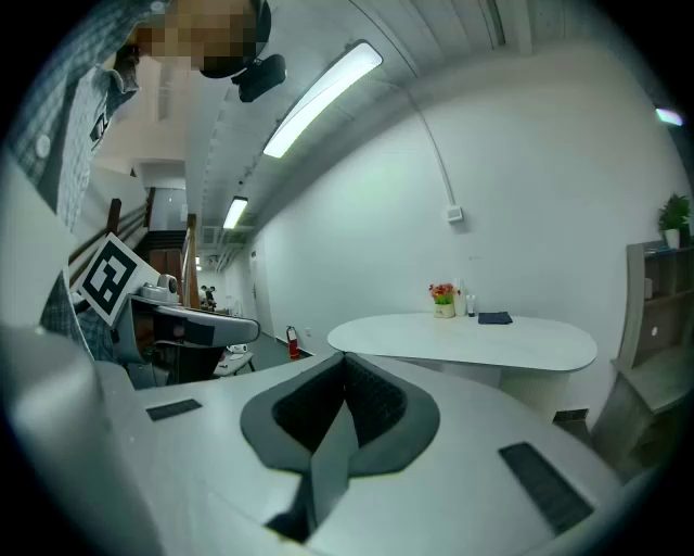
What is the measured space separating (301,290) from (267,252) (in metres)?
1.290

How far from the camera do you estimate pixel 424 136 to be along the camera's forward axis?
835mm

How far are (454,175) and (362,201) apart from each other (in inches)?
27.32

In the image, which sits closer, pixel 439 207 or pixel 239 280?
pixel 439 207

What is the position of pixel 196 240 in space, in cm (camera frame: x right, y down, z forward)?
(-370.6, -82.8, 312.9)

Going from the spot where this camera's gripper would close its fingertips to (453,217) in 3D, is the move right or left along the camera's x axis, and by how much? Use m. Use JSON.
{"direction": "right", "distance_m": 0.585}

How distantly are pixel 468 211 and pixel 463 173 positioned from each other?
22.8cm

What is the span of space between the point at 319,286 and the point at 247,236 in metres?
3.134

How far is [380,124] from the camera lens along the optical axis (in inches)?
40.91

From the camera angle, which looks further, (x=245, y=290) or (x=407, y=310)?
(x=245, y=290)

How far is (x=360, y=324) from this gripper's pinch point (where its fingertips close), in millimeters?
903

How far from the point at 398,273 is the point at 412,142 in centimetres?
91.4

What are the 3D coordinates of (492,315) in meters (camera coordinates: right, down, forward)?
(0.718, 0.204, 0.647)

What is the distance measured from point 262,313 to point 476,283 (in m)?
3.599

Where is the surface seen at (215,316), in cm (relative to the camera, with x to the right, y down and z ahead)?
(-12.6, 4.0, 12.8)

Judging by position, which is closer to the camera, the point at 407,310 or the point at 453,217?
the point at 453,217

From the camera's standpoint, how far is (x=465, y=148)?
2.249 ft

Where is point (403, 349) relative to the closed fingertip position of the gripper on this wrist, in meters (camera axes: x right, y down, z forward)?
(0.217, 0.230, 0.465)

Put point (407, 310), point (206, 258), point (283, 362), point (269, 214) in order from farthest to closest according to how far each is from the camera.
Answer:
1. point (206, 258)
2. point (269, 214)
3. point (283, 362)
4. point (407, 310)

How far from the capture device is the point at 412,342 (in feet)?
2.009

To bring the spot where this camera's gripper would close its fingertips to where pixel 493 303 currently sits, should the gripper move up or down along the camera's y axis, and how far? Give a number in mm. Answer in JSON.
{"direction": "down", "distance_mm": 101}

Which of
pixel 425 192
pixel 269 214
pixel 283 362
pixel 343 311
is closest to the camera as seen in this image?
pixel 425 192

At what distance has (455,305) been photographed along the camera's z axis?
786mm

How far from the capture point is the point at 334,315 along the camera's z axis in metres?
1.599

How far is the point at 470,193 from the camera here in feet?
2.387

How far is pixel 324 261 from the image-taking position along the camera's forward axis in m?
1.635

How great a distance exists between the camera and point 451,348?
0.500m
